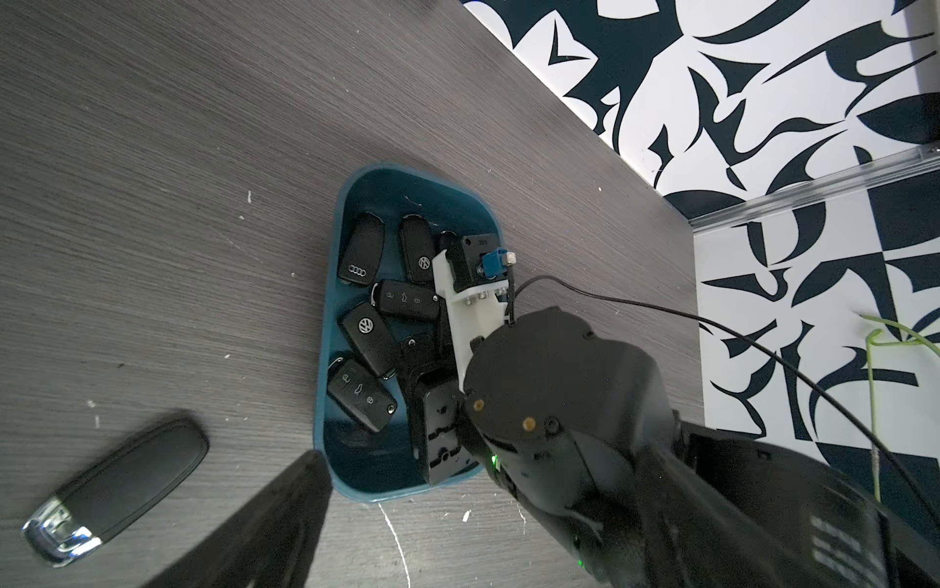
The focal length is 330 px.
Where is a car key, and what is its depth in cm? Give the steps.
Pixel: (357, 268)
Endpoints: (353, 283), (375, 215)
Apparent size = √((375 − 353)² + (283 − 215)²) = 71 px
Real size ≈ 6.4 cm
Depth = focal length × real size / apparent size = 330 × 6.4 / 71 = 29.7 cm
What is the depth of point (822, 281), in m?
0.659
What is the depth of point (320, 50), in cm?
33.0
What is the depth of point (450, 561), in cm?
31.8
